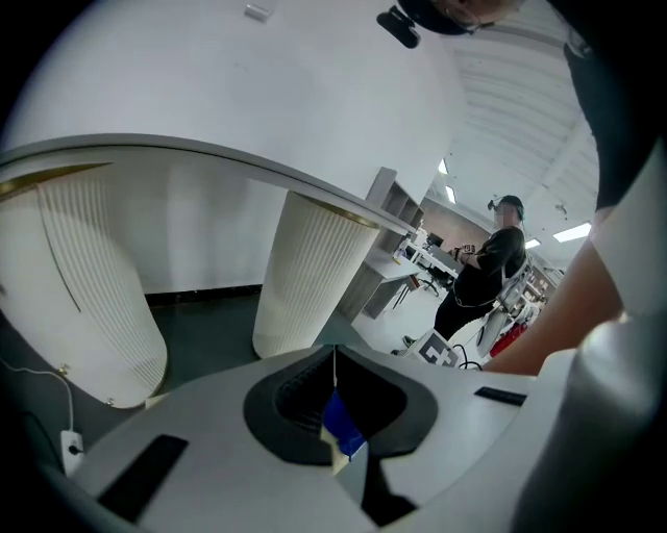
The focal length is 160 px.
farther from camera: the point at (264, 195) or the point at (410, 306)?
I'd go with the point at (410, 306).
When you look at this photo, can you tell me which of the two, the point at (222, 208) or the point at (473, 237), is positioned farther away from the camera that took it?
The point at (473, 237) sits farther back.
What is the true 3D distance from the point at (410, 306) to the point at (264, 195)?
~260.2 centimeters
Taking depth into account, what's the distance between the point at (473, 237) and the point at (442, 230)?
They're about 96.1 centimeters apart.
